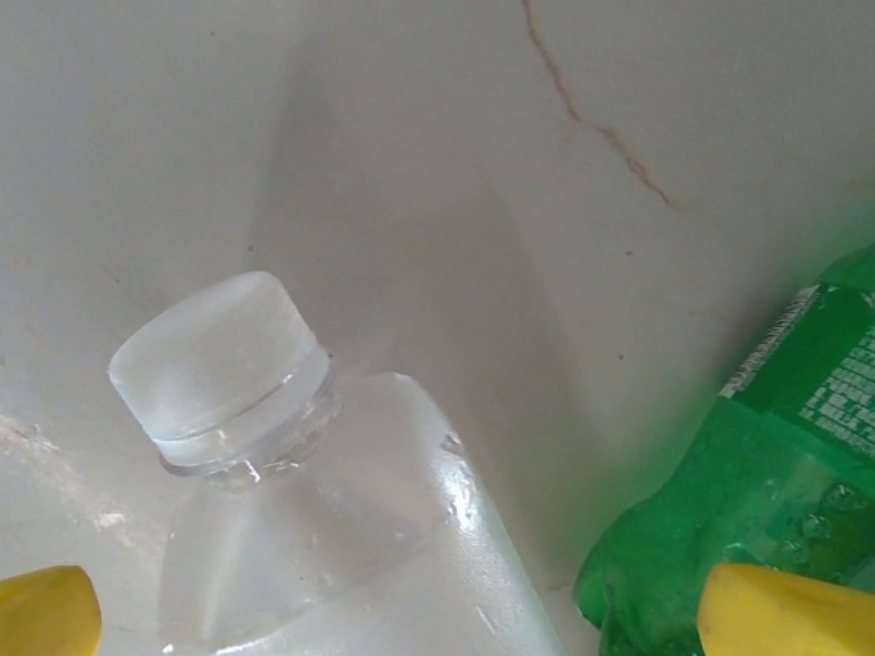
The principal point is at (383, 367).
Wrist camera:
**Question:** Give the green bottle's coordinates in the camera frame, in inches, with axes x right, y down, z forward.
**Answer:** (3.1, 1.0, 4.9)

